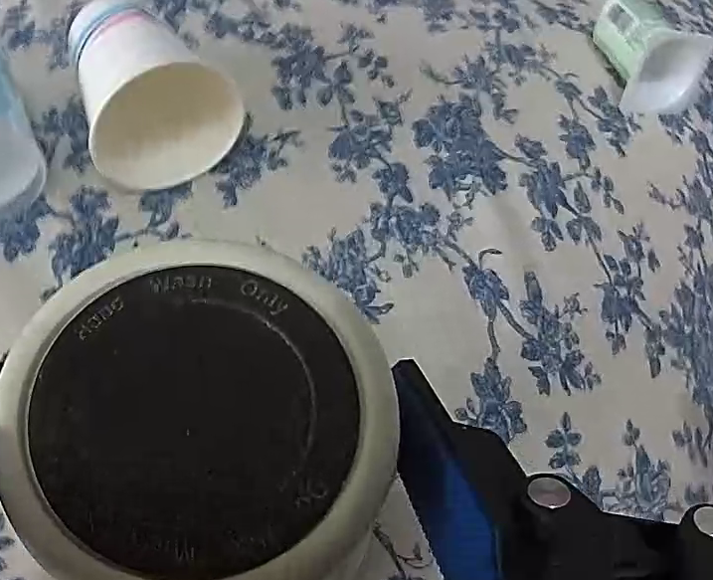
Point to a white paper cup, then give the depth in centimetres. [152, 104], 23cm
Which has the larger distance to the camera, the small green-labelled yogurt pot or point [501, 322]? The small green-labelled yogurt pot.
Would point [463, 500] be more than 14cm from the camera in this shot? Nope.
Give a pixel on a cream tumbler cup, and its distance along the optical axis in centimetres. [197, 438], 9cm
